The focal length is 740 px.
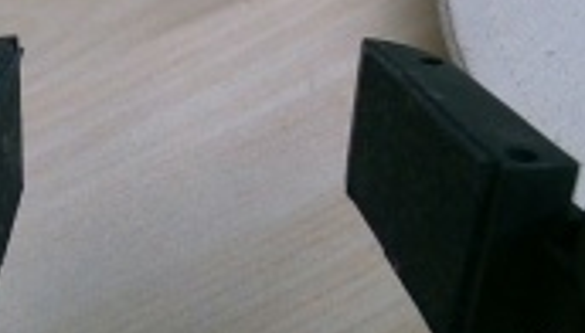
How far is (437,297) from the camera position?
9.4cm

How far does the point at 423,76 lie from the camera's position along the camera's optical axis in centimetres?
10.0

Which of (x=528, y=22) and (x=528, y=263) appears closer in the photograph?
(x=528, y=263)

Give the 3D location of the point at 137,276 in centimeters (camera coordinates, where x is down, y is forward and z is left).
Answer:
(2.2, 14.6, 3.1)

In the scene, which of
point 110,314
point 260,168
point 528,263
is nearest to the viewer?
point 528,263

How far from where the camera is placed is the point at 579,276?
0.08 m

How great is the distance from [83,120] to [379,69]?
0.08 m

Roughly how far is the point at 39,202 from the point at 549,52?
0.381ft

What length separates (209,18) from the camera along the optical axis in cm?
18.0

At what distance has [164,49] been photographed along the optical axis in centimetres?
17.4

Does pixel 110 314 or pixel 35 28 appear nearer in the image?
pixel 110 314

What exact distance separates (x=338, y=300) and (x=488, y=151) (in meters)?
0.07

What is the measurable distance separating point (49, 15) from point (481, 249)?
0.413 ft

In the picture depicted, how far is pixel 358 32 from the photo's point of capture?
0.610 ft

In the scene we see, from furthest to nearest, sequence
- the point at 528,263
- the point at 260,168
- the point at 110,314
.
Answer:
1. the point at 260,168
2. the point at 110,314
3. the point at 528,263

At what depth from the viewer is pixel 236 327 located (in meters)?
0.15

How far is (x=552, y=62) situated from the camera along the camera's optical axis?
0.575 feet

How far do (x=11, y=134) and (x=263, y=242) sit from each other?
0.07m

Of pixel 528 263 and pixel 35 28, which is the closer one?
pixel 528 263

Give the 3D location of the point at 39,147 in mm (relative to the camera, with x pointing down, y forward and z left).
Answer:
(-4, 155, 55)

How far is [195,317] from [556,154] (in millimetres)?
81

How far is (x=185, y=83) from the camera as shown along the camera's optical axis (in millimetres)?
170

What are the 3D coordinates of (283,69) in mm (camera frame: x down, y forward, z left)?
(-23, 177, 2)
